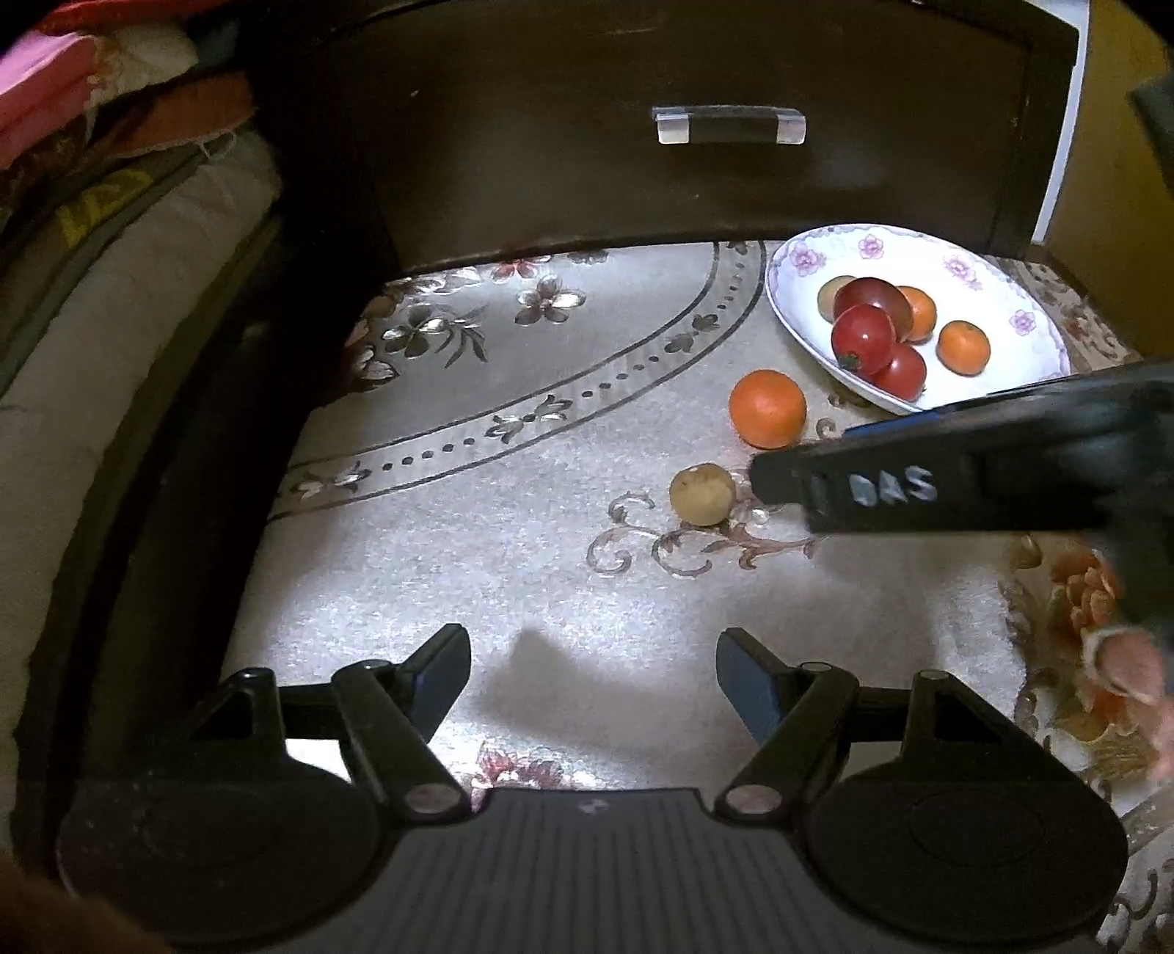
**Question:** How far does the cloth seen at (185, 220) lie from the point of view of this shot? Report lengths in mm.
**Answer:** Roughly 188 mm.

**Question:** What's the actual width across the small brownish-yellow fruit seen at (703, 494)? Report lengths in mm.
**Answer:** Approximately 25 mm.

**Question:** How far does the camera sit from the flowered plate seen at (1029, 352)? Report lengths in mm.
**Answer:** The camera is 226 mm from the flowered plate seen at (1029, 352).

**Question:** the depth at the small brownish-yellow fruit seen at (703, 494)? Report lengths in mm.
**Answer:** 199 mm, roughly.

